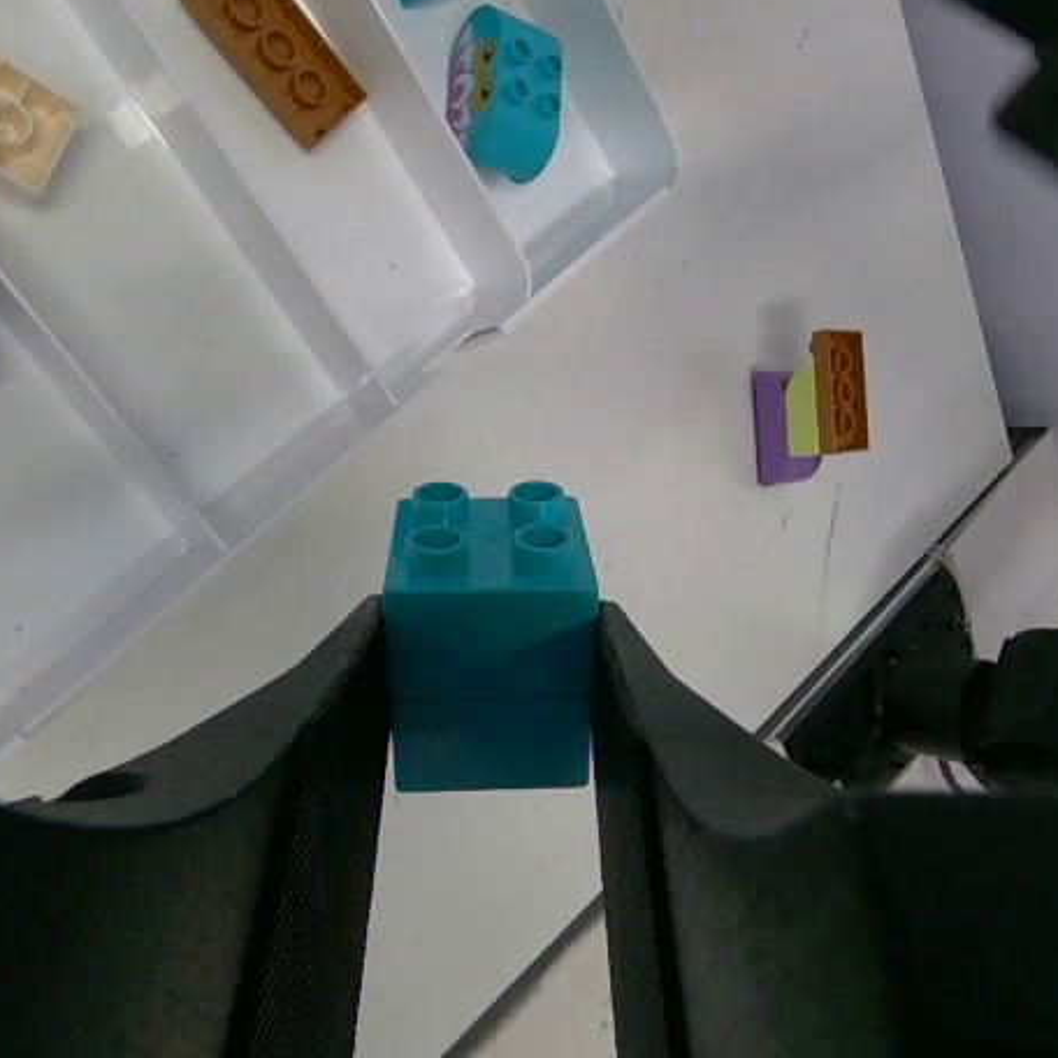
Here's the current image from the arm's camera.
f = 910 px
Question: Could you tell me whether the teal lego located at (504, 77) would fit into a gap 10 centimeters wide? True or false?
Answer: true

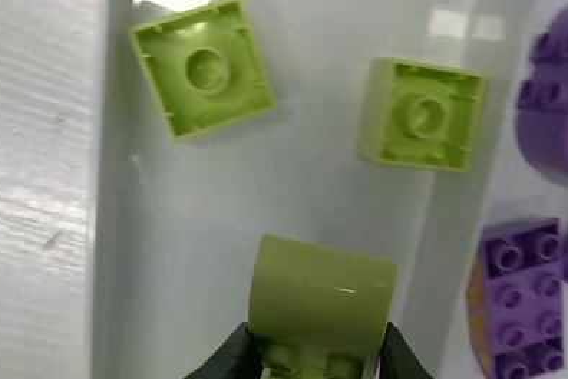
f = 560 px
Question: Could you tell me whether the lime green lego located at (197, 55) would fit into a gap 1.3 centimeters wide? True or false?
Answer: false

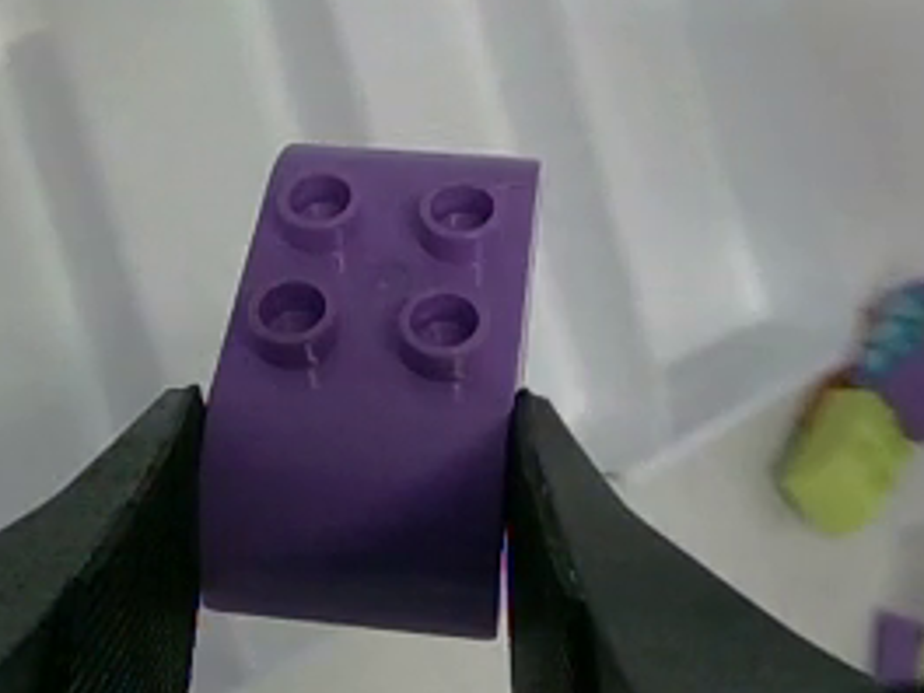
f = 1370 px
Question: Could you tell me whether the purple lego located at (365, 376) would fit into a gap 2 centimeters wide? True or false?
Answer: false

